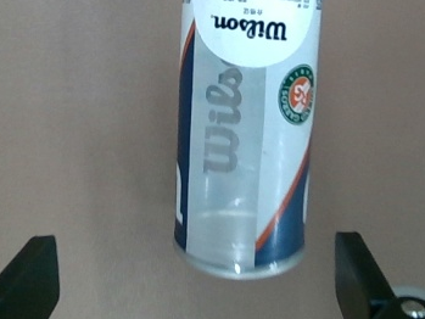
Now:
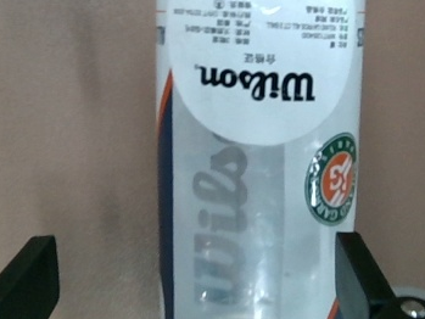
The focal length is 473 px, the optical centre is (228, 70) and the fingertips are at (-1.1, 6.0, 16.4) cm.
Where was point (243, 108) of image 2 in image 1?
[241, 43]
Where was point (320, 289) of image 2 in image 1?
[286, 166]
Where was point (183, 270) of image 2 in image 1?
[196, 151]
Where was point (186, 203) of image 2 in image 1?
[201, 106]
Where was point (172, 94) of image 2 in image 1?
[194, 34]
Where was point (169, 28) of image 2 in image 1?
out of view
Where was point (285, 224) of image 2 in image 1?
[265, 119]
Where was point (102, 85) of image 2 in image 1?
[139, 36]
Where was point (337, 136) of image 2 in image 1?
[300, 66]
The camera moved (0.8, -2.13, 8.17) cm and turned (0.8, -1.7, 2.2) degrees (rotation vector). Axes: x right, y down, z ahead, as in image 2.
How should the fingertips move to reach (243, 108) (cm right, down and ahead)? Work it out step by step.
Match in image 1: (241, 43)
Lens distortion: small
Corrected for the turn = (241, 43) rotated by (-0.8, 1.7, -2.2) degrees = (254, 49)
Shift in y = 49 - 108 = -59 px
Pixels from centre = 49 - 70 = -21 px
Depth = (focal length * move down - pixels from centre * move ahead) / shift = (473 * (-2.13) - (-21) * 8.17) / (-59) = (-1007.49 - (-171.57)) / (-59) = -835.92 / (-59) = 14.2 cm
Right of the camera = (x - centre x) * depth / focal length = (243 - 228) * 14.2 / 473 = 0.5 cm
Down from the camera = (y - centre y) * depth / focal length = (108 - 70) * 14.2 / 473 = 1.1 cm
Offset = (right, down, depth) - fingertips = (0.5, 1.1, 14.2) - (-1.1, 6.0, 16.4) = (1.6, -4.9, -2.2) cm
Would closing now pinch that exact spot? no
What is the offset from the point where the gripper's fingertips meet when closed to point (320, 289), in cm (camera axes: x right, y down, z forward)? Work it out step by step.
Match in image 1: (286, 166)
Lens distortion: small
Corrected for the turn = (286, 166) rotated by (-0.8, 1.7, -2.2) degrees = (304, 171)
Shift in y = 171 - 289 = -118 px
Pixels from centre = 171 - 70 = 101 px
Depth = (focal length * move down - pixels from centre * move ahead) / shift = (473 * (-2.13) - 101 * 8.17) / (-118) = (-1007.49 - 825.17) / (-118) = -1832.66 / (-118) = 15.5 cm
Right of the camera = (x - centre x) * depth / focal length = (320 - 228) * 15.5 / 473 = 3.0 cm
Down from the camera = (y - centre y) * depth / focal length = (289 - 70) * 15.5 / 473 = 7.2 cm
Offset = (right, down, depth) - fingertips = (3.0, 7.2, 15.5) - (-1.1, 6.0, 16.4) = (4.1, 1.2, -0.9) cm
Would closing now pinch that exact spot? maybe
